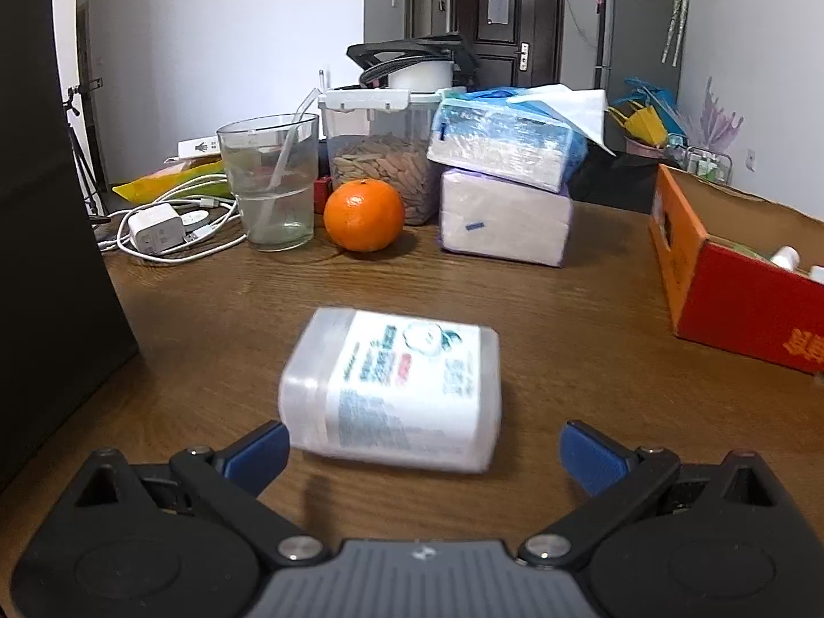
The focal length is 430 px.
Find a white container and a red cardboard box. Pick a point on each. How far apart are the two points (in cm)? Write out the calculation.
White container: pixel (407, 391), depth ≈ 15.5 cm
Red cardboard box: pixel (733, 301), depth ≈ 22.0 cm
Difference in the image plane ≈ 20.6 cm
Depth difference = 22.0 - 15.5 = 6.5 cm
Straight-line distance = sqrt(difference in the image plane^2 + depth difference^2) = sqrt(20.6^2 + 6.5^2) = 21.6 cm
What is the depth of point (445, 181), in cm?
30.6
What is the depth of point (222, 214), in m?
0.416
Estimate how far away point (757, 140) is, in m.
1.250
